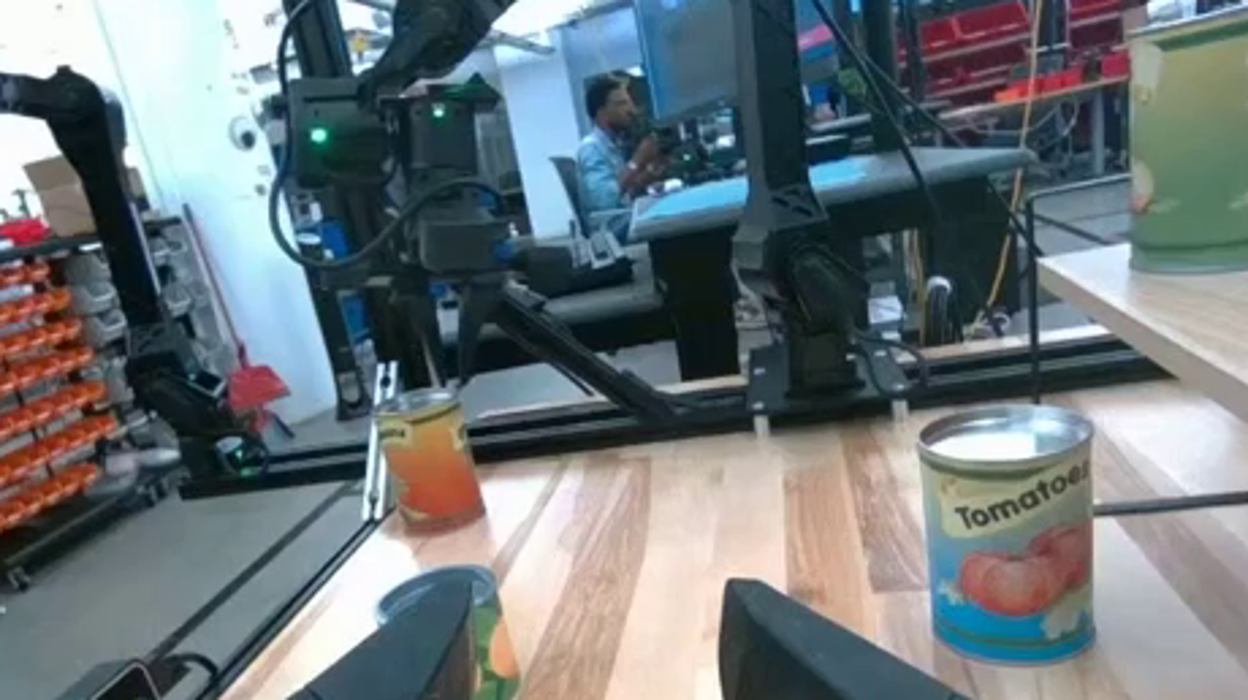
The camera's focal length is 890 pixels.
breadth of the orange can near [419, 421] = 6 cm
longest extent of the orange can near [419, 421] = 11 cm
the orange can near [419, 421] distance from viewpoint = 66 cm
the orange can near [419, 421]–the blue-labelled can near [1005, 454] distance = 40 cm
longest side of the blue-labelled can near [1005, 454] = 11 cm
